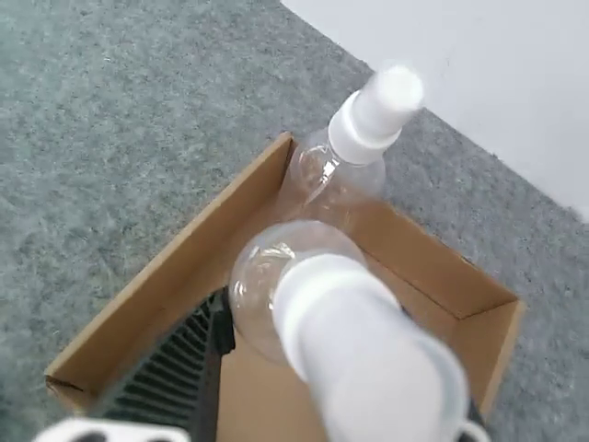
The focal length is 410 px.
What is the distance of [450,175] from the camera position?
0.326 meters

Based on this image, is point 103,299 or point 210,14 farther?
point 210,14

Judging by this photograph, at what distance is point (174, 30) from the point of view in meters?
0.324

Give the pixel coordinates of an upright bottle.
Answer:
(355, 137)

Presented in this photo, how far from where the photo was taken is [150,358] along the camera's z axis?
0.305 feet

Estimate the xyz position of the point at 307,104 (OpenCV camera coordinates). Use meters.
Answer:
(0.004, -0.093, 0.328)

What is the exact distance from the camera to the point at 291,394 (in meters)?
0.227

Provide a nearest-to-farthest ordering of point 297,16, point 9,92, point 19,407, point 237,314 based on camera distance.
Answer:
point 237,314 < point 19,407 < point 9,92 < point 297,16

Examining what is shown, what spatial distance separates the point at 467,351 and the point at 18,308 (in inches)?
9.76

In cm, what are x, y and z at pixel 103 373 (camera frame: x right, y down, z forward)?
(-10.3, 7.8, 21.5)

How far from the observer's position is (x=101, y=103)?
0.281 metres

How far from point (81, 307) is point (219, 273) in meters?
0.076

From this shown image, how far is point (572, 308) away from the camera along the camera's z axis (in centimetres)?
29.6

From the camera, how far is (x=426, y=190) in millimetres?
317

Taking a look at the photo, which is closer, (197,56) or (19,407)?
(19,407)

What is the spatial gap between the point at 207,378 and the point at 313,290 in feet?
0.124

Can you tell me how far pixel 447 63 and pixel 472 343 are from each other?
7.69 inches

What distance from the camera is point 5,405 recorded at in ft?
0.646
